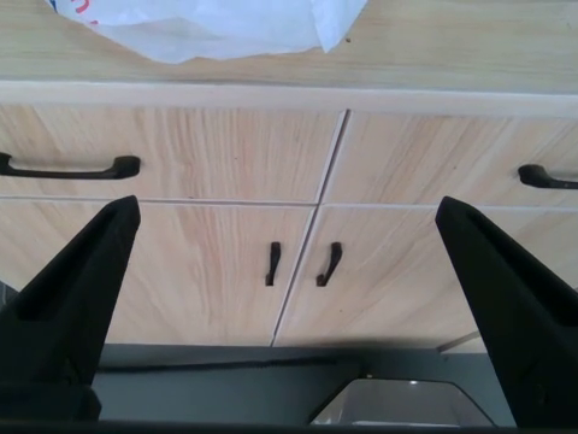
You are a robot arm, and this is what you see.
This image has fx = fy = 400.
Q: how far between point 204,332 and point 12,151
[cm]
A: roughly 63.9 cm
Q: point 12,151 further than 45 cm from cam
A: No.
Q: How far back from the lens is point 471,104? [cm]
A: Around 29.0 cm.
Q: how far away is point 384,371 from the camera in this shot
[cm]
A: About 106.1 cm from the camera.
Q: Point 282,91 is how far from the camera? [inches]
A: Somewhere near 10.7 in.
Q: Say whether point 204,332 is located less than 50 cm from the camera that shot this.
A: No.
